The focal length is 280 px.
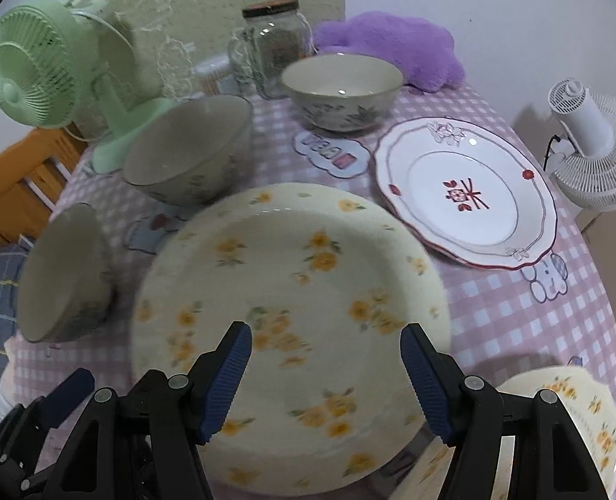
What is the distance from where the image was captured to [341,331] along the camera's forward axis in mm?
170

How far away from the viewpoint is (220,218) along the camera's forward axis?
19.8 centimetres

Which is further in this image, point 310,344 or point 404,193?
point 404,193

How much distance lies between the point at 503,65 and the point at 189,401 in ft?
2.18

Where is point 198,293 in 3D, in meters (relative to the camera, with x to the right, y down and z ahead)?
(-0.079, 0.031, 0.186)

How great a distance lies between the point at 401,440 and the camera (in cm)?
11.1

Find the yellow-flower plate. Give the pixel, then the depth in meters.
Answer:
(292,289), 0.190 meters

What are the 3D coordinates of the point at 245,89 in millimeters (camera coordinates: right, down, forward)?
(-94, -234, 346)

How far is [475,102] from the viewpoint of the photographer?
12.44 inches

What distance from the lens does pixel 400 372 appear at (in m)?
0.13

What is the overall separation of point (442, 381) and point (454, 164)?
23.8cm

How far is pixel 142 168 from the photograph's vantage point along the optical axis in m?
0.21

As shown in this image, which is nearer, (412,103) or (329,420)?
(329,420)

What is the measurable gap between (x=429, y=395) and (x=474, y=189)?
21.8 centimetres

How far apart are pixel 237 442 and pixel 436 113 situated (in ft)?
1.30

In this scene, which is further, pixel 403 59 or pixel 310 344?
pixel 403 59

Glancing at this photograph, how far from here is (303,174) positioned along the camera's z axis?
0.840 ft

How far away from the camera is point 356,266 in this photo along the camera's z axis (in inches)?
7.24
